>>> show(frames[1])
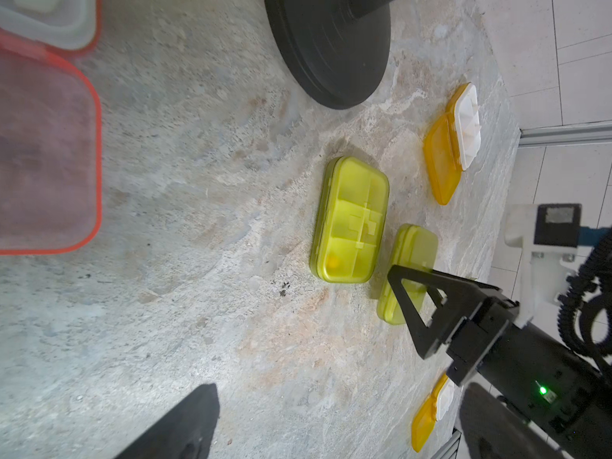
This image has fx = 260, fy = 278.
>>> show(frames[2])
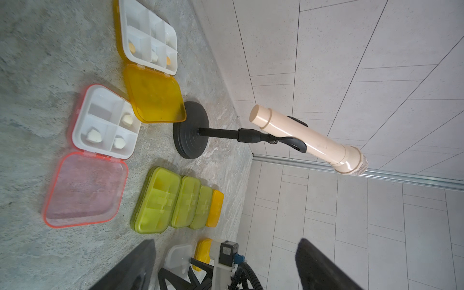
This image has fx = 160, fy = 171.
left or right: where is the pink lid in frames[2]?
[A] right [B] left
[B]
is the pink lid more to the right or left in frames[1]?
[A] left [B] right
[A]
